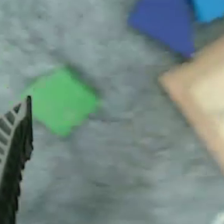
Could you estimate how far the green square at (61, 100) is from the camera in centimeters?
=> 21.4 centimeters
the green square at (61, 100), width
Answer in centimeters.
=> 3.9 centimeters
